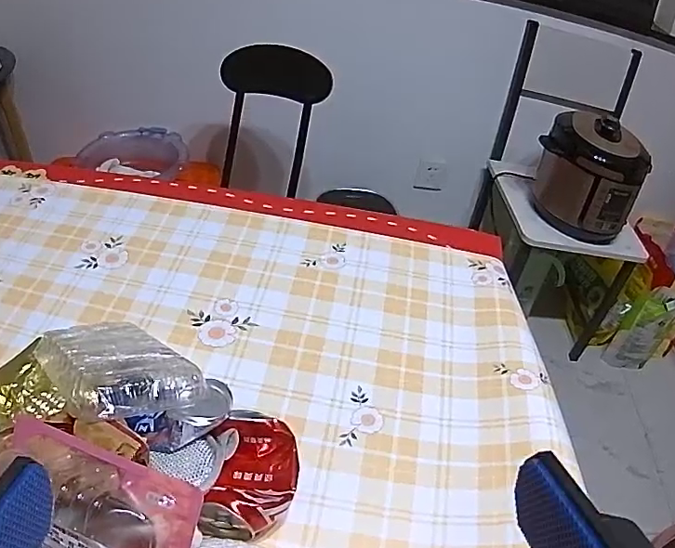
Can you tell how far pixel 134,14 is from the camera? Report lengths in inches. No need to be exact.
Approx. 51 in.
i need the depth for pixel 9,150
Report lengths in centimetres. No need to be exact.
Approx. 142 cm.
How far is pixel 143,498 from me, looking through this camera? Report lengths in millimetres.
Approx. 300 mm.
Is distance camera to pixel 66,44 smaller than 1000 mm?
Nope.
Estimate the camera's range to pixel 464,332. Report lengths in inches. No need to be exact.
Approx. 24 in.
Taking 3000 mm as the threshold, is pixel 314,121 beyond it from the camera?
Nope.
